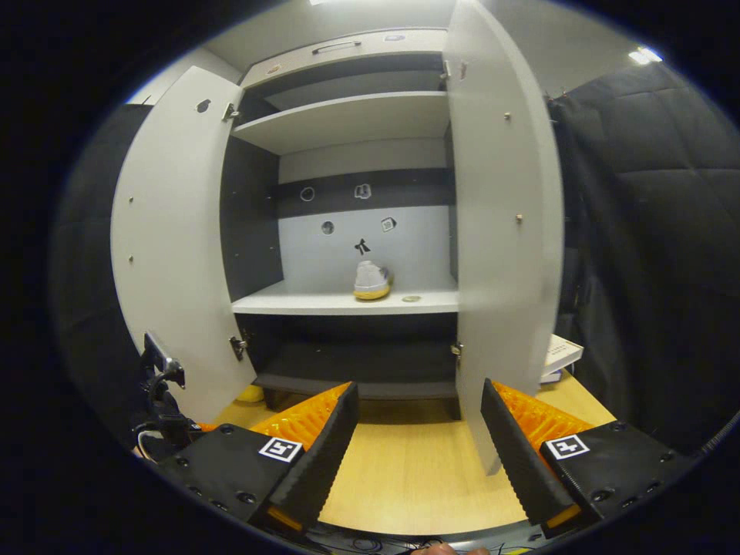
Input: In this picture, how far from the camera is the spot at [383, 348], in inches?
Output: Depth: 24.0 inches.
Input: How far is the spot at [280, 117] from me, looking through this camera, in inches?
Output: About 14.7 inches from the camera.
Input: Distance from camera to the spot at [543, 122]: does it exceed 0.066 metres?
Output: yes
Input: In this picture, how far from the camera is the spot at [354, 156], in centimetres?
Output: Roughly 61.3 centimetres from the viewpoint.
